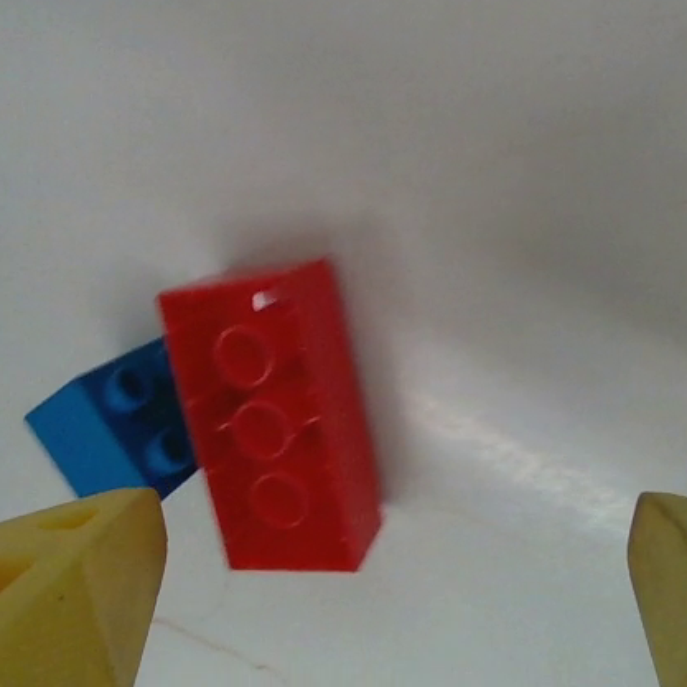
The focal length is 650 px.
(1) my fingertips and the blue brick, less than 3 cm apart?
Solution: No.
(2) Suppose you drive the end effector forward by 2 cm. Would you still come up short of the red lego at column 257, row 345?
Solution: Yes.
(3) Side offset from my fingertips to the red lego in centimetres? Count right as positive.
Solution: -2.8
